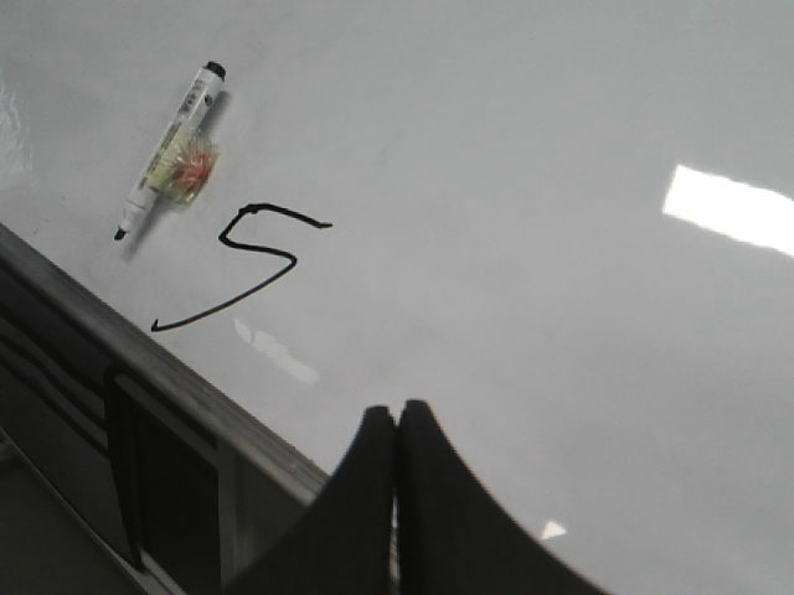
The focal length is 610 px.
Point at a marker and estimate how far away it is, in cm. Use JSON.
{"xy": [202, 93], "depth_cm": 39.1}
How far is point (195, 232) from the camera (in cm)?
38.5
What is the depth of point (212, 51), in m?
0.427
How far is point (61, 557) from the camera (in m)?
1.149
